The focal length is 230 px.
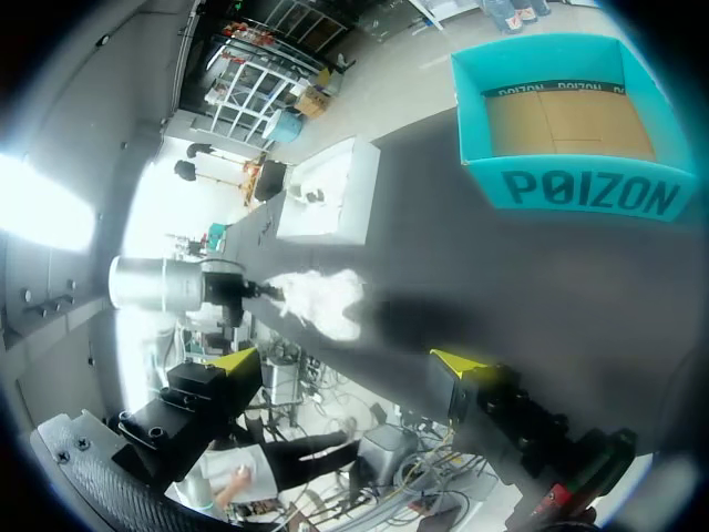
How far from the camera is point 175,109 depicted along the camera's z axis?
120.13 inches

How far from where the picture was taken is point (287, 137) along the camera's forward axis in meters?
3.255

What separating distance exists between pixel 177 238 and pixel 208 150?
11.231ft

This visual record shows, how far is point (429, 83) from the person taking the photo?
144.6 cm

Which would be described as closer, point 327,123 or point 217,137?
point 327,123

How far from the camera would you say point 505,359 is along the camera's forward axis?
301mm

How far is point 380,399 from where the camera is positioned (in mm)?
1367

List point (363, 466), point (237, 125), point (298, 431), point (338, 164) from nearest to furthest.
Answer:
point (338, 164), point (363, 466), point (298, 431), point (237, 125)

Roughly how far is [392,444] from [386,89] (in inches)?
113.17

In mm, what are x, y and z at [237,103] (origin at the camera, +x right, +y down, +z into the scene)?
(-1945, -2906, 3069)

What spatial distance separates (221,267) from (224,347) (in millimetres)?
1998

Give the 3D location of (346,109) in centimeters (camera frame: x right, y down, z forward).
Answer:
(-1.1, -189.3, 234.5)

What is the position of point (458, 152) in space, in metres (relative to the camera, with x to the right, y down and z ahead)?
(0.244, -0.252, 0.428)

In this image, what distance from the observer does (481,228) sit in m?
0.376

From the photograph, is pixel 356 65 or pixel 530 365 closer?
pixel 530 365

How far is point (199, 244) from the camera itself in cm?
155.4

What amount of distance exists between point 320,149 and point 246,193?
248.5 cm

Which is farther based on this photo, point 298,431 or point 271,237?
point 298,431

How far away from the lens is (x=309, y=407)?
76.92 inches

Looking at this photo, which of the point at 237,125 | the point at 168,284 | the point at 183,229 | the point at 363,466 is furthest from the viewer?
the point at 237,125

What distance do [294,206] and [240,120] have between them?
179.12 inches

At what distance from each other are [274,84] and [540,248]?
4.604 m

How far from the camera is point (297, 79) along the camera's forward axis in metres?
2.442
